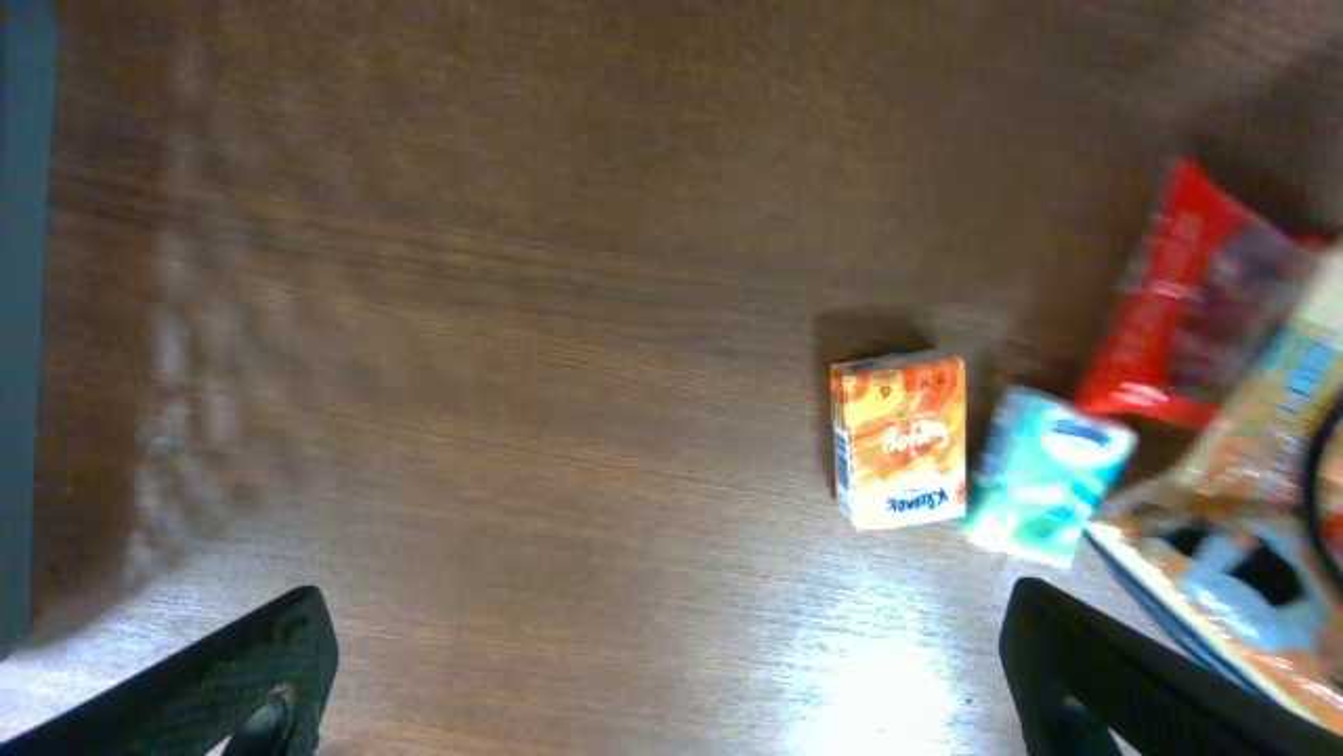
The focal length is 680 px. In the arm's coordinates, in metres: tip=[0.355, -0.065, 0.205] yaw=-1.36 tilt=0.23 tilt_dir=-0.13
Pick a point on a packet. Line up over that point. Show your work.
Packet: pixel (1220, 271)
Spot straight below the gripper: (636, 339)
Offset right in the image ≈ 0.243 m
Offset up in the image ≈ 0.034 m
Image right, in the arm's axes = (cos(yaw), sin(yaw)) = (cos(-1.36), sin(-1.36)) = (0.209, -0.978)
Image up, in the arm's axes = (-sin(yaw), cos(yaw)) = (0.978, 0.209)
Move = offset right × image right + offset up × image up = 0.243 × (0.209, -0.978) + 0.034 × (0.978, 0.209) = (0.084, -0.231) m
New position = tip + move = (0.355, -0.065) + (0.084, -0.231) = (0.439, -0.296) m
Distance to move = √(0.084² + (-0.231)²) = 0.246 m
Lined up before the move (within 0.02 m)? 0.246 ≥ 0.02, so no
